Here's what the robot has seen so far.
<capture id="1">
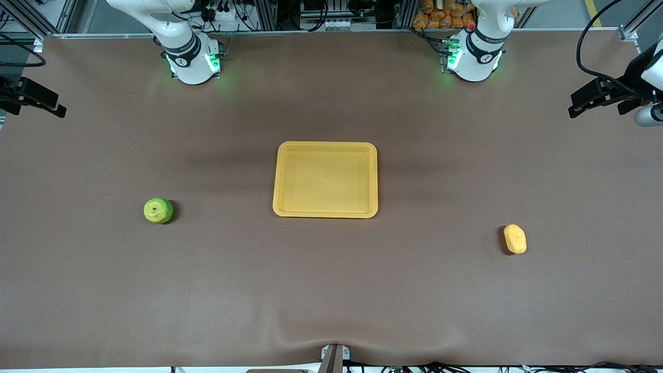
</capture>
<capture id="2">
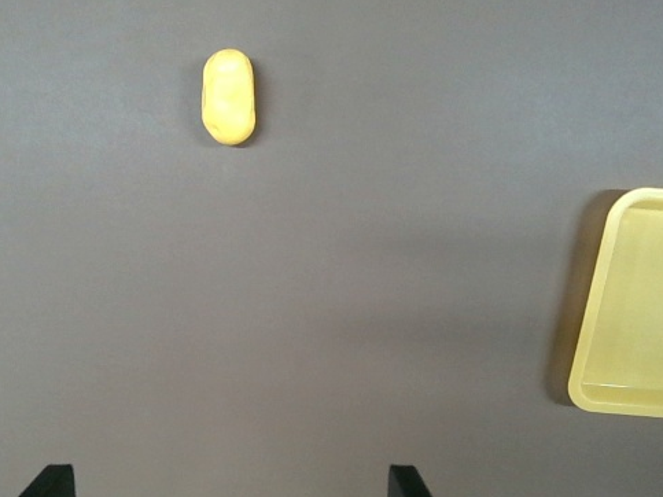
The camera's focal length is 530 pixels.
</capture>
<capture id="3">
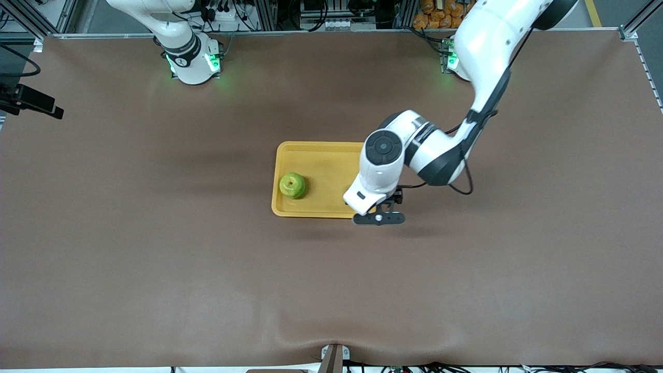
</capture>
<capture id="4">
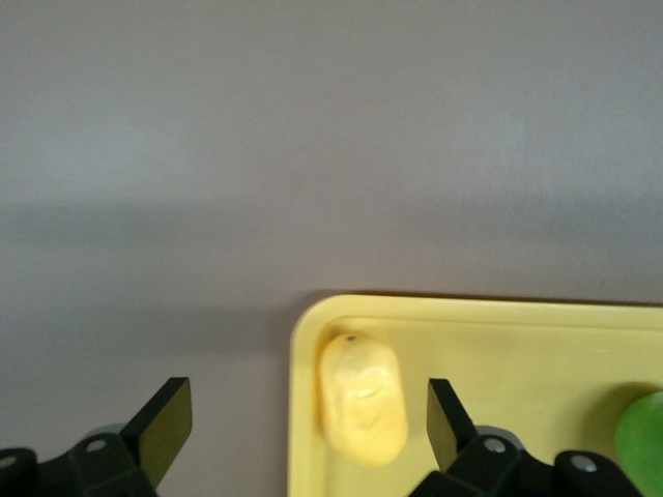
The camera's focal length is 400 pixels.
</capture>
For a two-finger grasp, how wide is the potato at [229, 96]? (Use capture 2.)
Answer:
5.2 centimetres
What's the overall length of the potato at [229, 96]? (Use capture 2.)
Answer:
8.8 centimetres
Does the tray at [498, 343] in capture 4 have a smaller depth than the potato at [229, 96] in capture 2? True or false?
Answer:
true
